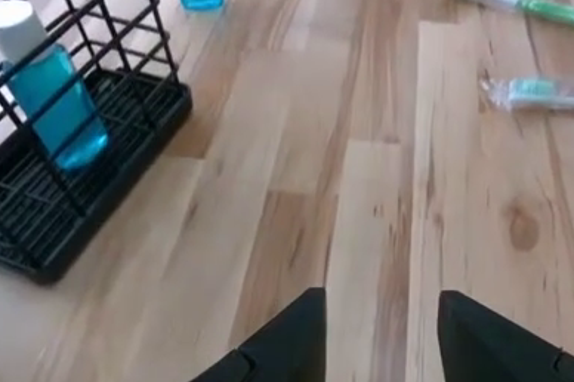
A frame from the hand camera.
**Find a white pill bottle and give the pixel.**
Not in the image

